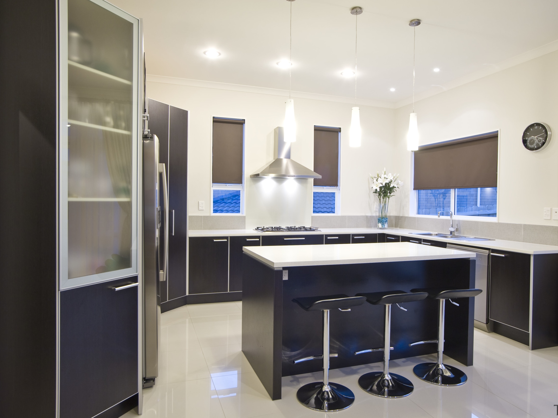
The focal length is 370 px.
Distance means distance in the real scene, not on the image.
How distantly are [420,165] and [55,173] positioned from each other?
4.96 meters

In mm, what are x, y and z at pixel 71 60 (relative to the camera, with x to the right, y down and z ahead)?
(-1048, -754, 1925)

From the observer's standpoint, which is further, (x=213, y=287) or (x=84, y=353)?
(x=213, y=287)

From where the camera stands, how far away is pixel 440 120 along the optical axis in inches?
202

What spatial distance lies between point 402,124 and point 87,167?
5066mm

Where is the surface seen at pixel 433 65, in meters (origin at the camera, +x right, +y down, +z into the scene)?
(1.81, -1.68, 4.31)

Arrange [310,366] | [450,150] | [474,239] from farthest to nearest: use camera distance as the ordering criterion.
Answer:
[450,150]
[474,239]
[310,366]

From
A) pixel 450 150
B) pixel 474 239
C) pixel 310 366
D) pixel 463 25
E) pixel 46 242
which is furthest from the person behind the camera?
pixel 450 150

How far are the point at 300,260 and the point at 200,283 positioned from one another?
255cm

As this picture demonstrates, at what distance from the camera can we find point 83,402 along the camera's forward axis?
6.59 feet

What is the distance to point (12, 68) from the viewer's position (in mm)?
1801

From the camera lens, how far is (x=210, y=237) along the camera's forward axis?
4.66 meters

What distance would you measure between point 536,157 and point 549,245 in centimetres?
92

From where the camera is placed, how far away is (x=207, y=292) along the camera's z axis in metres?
4.71

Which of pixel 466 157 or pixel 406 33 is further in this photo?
pixel 466 157

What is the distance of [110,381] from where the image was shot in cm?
215

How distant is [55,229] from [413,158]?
5.08 m

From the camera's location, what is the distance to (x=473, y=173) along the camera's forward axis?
4649mm

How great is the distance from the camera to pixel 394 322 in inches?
121

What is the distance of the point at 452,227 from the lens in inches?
191

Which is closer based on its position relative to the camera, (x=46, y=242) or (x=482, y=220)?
(x=46, y=242)

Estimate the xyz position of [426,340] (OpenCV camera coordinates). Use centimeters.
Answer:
(127, 112, 316)

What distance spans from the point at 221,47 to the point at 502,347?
400 cm
